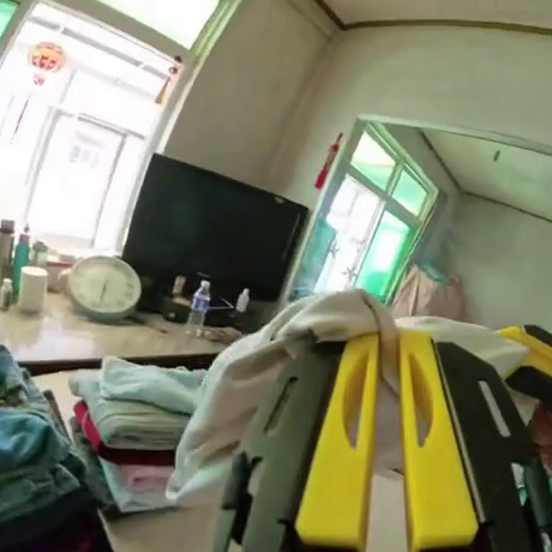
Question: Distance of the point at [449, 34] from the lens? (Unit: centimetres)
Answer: 140.5

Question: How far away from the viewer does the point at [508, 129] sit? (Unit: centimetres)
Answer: 118.4

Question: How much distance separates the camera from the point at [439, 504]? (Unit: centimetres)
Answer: 5.2

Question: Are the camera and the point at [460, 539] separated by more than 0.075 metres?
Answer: No

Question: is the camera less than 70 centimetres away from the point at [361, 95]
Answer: No

